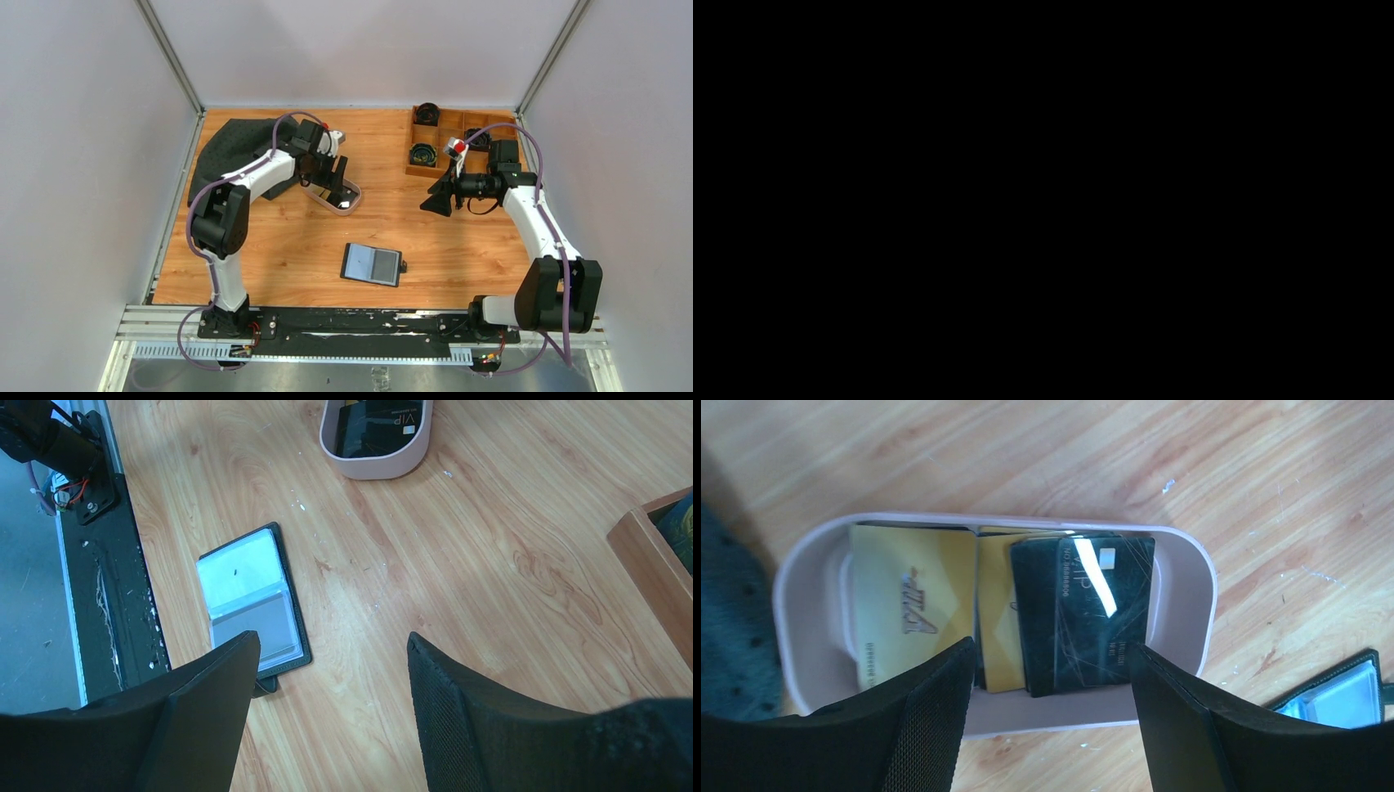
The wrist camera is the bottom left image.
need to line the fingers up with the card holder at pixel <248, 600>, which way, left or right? Left
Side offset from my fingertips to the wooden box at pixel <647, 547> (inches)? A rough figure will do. Right by 8in
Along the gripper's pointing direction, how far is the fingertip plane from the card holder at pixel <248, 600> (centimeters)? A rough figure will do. ~15cm
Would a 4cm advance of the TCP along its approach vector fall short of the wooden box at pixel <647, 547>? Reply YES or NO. YES
